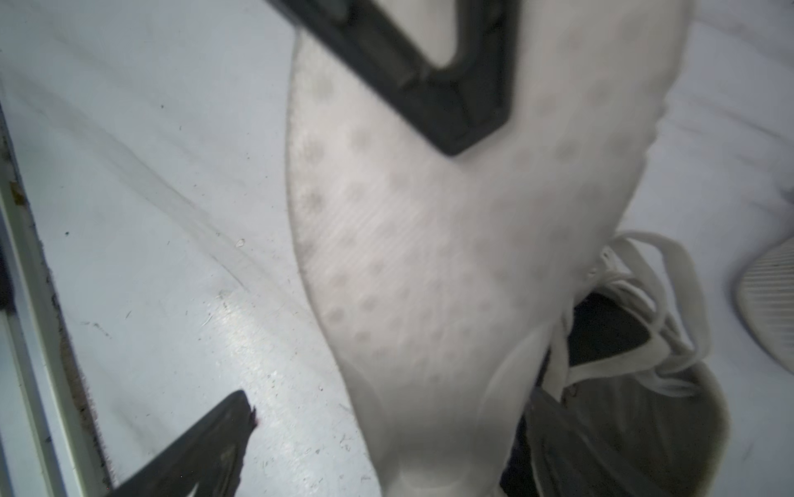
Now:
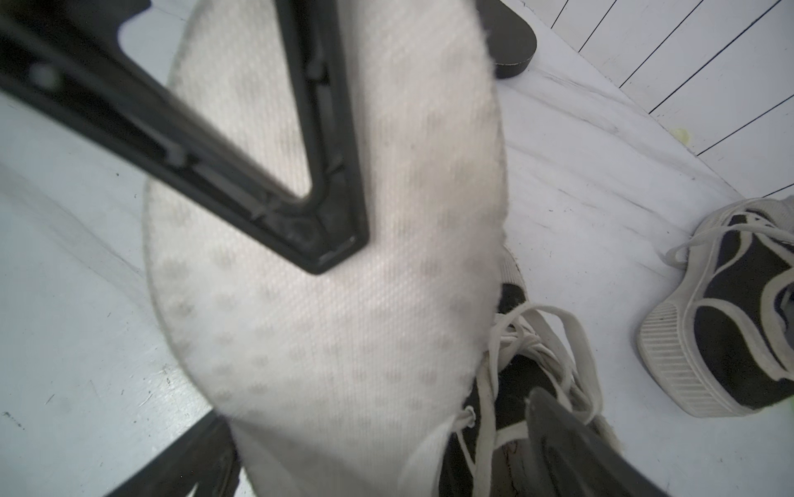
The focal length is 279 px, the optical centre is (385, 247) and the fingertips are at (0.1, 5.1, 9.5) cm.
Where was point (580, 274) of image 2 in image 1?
[670, 213]
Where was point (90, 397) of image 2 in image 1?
[160, 315]
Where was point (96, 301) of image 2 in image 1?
[155, 229]
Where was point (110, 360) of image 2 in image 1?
[173, 284]
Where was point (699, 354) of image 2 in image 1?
out of view
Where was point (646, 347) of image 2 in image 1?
[749, 298]
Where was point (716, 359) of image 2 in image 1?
out of view
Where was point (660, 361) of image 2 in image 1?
[767, 313]
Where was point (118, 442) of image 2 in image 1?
[187, 355]
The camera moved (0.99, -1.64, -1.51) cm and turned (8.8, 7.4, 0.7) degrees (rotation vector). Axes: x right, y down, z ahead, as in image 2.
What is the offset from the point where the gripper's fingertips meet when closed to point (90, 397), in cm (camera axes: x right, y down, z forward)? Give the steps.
Match in image 1: (160, 315)
Lens distortion: small, but non-square pixels can throw off triangulation
Depth ≈ 18.7 cm
Right of the camera ≈ -19.9 cm
Down from the camera ≈ 9.4 cm
Offset = (right, down, depth) − fingertips = (-19.9, 9.4, 18.7) − (0.1, 5.1, 9.5) = (-20.0, 4.3, 9.2) cm
Is that point where the fingertips would close? no
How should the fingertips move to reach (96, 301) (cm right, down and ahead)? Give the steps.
Match in image 1: (155, 229)
Lens distortion: small, but non-square pixels can throw off triangulation
Depth ≈ 21.0 cm
Right of the camera ≈ -21.8 cm
Down from the camera ≈ 3.8 cm
Offset = (right, down, depth) − fingertips = (-21.8, 3.8, 21.0) − (0.1, 5.1, 9.5) = (-21.9, -1.3, 11.5) cm
Is that point where the fingertips would close? no
